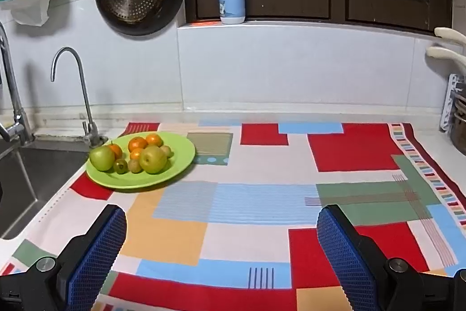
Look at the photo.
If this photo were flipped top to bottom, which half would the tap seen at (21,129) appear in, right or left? left
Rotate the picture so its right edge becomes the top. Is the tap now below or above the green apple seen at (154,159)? below
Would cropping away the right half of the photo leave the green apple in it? yes
